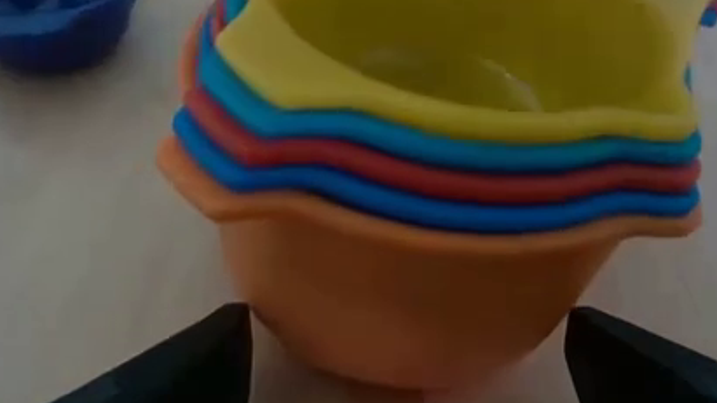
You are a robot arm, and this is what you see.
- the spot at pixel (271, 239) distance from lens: 79 mm
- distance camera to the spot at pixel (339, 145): 66 mm
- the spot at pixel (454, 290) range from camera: 74 mm
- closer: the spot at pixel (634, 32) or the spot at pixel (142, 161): the spot at pixel (634, 32)
